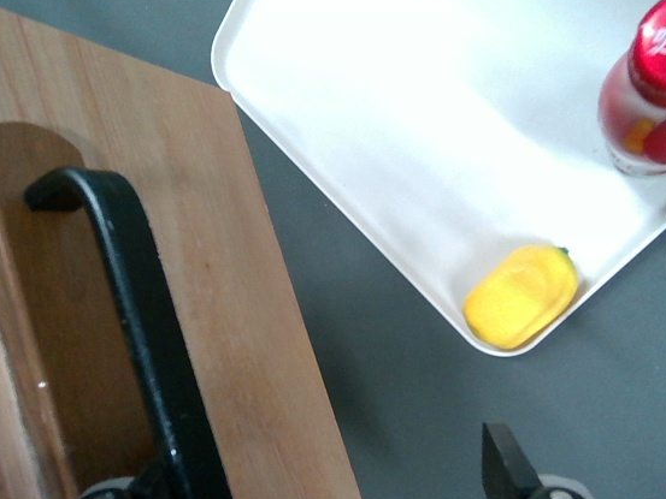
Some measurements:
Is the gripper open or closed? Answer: It can't be told for sure, because too little of the gripper is clearly in view.
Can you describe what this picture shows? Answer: A white tray holding a yellow lemon-like object and a red-capped bottle sits on a grey surface, next to a wooden object with a black handle.
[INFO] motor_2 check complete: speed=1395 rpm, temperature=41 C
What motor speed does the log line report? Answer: The log line reports a speed of 1395 rpm.
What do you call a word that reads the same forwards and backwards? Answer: A word like that is called a palindrome.
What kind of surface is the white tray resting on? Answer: A plain dark grey surface
In 3D, how far are the fingertips from the handle seen at column 136, row 308? Answer: It measures 7.7 centimetres.
